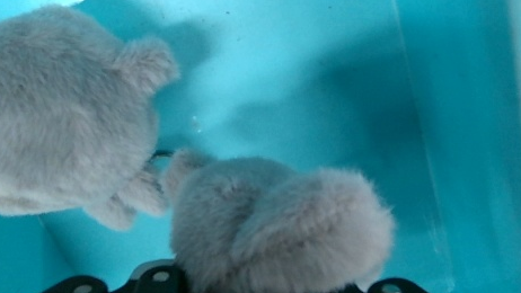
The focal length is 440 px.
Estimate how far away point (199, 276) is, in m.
0.117
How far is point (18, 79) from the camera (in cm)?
14.9
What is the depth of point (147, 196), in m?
0.193
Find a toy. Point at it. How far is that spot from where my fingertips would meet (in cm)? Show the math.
Where the fingertips would meet: pixel (249, 259), depth: about 16.4 cm
Toy: pixel (274, 234), depth: about 11.3 cm
Ahead = object depth - fingertip depth = 11.3 - 16.4 = -5.1 cm
Right of the fingertips: about 1.0 cm
Down from the fingertips: about -2.6 cm
Total distance = sqrt(ahead^2 + right^2 + down^2) = sqrt((-5.1)^2 + 1.0^2 + (-2.6)^2) = 5.8 cm
